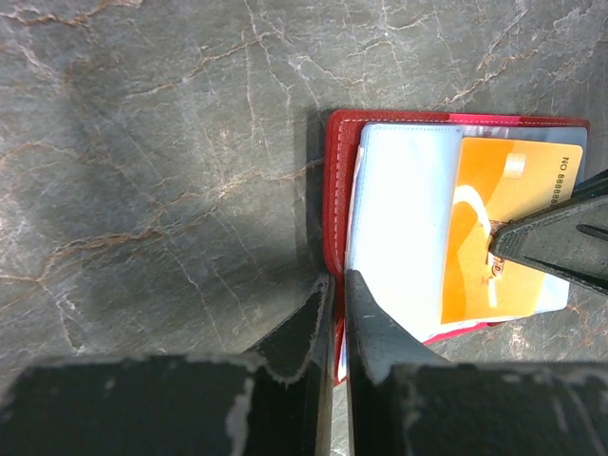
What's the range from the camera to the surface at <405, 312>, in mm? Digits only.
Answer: 164
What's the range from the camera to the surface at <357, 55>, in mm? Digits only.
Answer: 133
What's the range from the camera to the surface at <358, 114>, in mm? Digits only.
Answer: 135
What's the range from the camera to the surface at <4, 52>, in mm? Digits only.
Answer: 95
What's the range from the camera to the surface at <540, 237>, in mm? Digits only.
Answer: 168
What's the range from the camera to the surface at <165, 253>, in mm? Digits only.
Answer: 123
